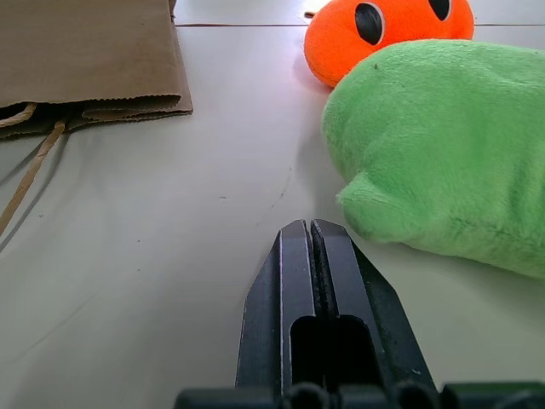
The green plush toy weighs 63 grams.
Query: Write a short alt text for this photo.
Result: A black gripper points across a pale surface toward green and orange plush toys, with a brown paper bag at the upper left.
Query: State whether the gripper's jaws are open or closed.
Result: Closed
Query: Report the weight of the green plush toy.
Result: The green plush toy weighs 63 grams.
Query: Could you work out the distance between the spot at (204, 187) and the green toy @ (443, 153)? Answer in cm.
Result: 8.5 cm
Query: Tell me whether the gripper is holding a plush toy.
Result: No, it isn't.
Query: whether the spot at (280, 145) is farther from the viewer than the spot at (71, 356)
Result: yep
Query: Kindly provide the distance between the spot at (106, 321) and the spot at (71, 356). Answer in cm.
Result: 1.2 cm
Query: From this vantage point, how far off is the green toy @ (443, 153)? Answer in cm.
Result: 9.1 cm
